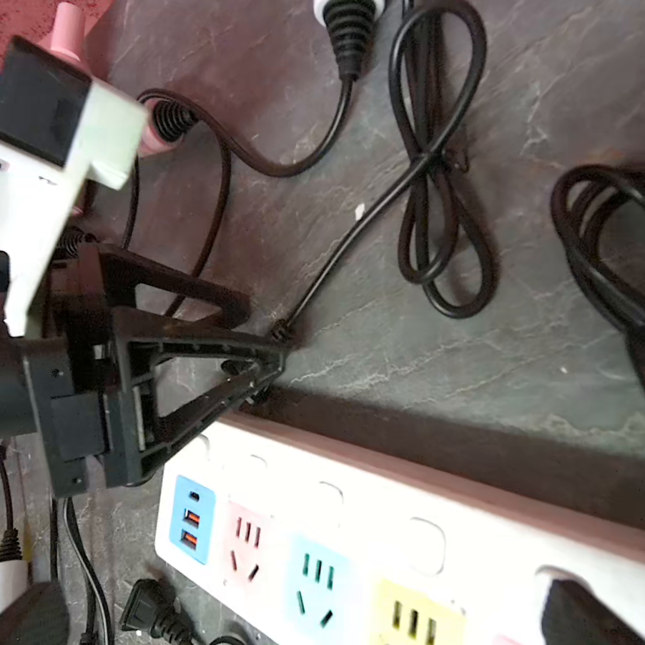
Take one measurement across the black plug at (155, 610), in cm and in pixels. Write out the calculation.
Real span ≈ 4.1 cm
Opposite edges: (127, 600), (191, 624)
Span in pixels = √((191 − 127)² + (624 − 600)²) = 68 px
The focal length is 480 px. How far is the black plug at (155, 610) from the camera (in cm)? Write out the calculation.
Distance from the camera = focal length × real span / span in pixels = 480 × 4.1 / 68 = 28.9 cm
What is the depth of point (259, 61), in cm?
29.2
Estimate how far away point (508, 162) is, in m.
0.184
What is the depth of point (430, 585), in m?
0.157
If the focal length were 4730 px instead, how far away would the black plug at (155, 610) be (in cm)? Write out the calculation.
Distance from the camera = focal length × real span / span in pixels = 4730 × 4.1 / 68 = 285.2 cm
